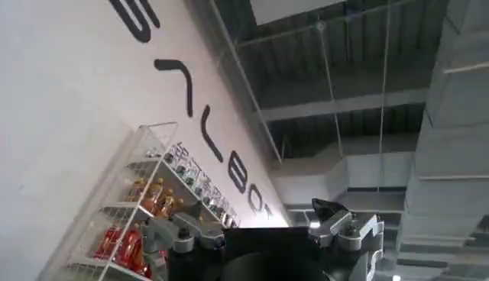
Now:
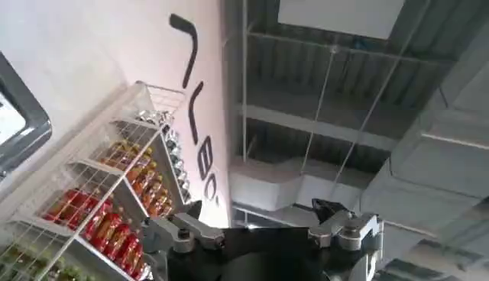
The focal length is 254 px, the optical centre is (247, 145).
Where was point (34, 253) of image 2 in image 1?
out of view
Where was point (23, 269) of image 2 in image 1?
out of view
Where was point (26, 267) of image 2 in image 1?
out of view
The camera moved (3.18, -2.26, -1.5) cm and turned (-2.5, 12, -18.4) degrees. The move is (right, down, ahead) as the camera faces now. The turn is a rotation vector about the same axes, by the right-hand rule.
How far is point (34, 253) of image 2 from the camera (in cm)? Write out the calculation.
Same point in image 1: out of view, so can't triangulate
Depth by eye ≈ 69.6 cm
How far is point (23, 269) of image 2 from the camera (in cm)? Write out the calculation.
Same point in image 1: out of view, so can't triangulate
Depth by eye ≈ 68.6 cm
